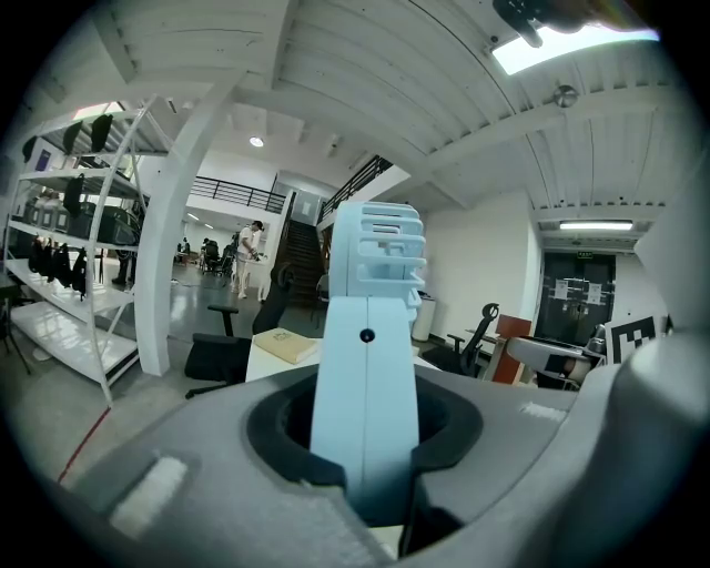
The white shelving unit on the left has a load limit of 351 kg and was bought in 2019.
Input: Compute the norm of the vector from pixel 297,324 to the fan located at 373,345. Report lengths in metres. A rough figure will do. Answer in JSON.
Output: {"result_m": 2.5}
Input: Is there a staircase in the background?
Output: Yes, there is a staircase in the background.
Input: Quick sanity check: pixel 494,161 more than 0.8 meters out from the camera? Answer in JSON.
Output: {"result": true}
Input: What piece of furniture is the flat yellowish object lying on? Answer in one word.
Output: Table
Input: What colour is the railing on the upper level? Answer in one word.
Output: Black
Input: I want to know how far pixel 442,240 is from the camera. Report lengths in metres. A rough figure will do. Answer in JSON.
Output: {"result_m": 2.9}
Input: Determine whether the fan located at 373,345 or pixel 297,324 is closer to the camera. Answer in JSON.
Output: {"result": "fan located at 373,345"}
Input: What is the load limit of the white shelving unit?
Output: The load limit of the white shelving unit is 351 kg.
